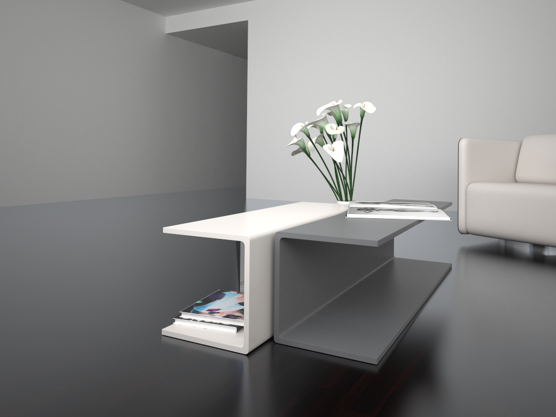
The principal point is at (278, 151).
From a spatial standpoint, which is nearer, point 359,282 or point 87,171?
point 359,282

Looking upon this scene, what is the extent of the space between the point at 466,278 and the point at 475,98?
304 centimetres

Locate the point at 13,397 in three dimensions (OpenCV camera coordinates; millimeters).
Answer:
(-574, 533, 1036)

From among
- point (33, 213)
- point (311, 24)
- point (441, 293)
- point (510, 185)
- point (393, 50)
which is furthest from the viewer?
point (311, 24)

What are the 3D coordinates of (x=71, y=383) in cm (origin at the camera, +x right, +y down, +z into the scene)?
(-48, 53, 110)

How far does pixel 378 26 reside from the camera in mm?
5218

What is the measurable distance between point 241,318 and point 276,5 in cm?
502

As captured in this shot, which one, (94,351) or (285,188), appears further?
(285,188)

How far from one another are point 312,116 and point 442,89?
1482mm

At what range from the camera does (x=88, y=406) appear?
1.00 meters

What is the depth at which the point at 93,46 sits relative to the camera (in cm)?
573

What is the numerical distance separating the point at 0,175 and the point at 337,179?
3866mm

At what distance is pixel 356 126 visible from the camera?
2346 mm

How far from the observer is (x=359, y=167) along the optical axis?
5303 millimetres

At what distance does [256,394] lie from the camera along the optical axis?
106 cm

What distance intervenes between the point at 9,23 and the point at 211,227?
451 centimetres

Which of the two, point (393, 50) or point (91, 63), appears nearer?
point (393, 50)

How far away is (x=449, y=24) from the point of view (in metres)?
4.84

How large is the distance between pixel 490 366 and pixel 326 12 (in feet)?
15.8

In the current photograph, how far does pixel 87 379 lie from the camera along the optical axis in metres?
1.12

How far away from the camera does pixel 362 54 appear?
530 centimetres

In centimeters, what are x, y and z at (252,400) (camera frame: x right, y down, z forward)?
(-5, 54, 103)

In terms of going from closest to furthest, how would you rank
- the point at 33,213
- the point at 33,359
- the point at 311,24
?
the point at 33,359 → the point at 33,213 → the point at 311,24
